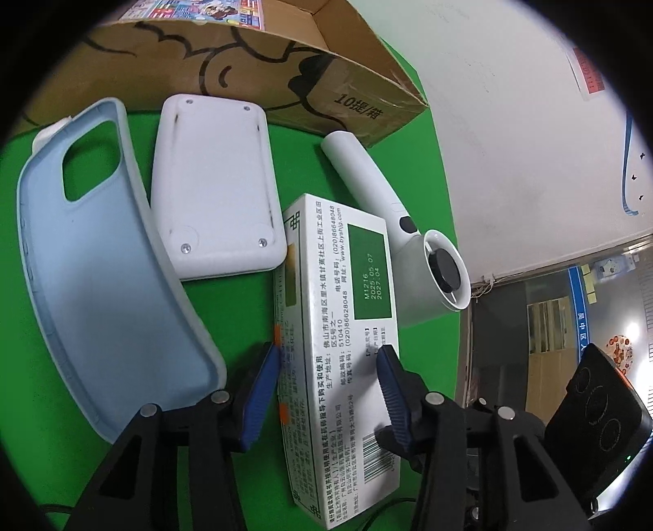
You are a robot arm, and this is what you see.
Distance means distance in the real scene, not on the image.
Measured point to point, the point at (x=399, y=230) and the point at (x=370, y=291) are 0.053 m apart.
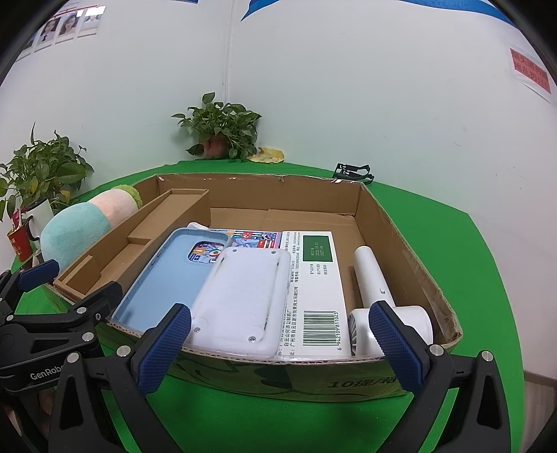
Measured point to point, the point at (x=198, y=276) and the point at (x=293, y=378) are 0.131 m apart.
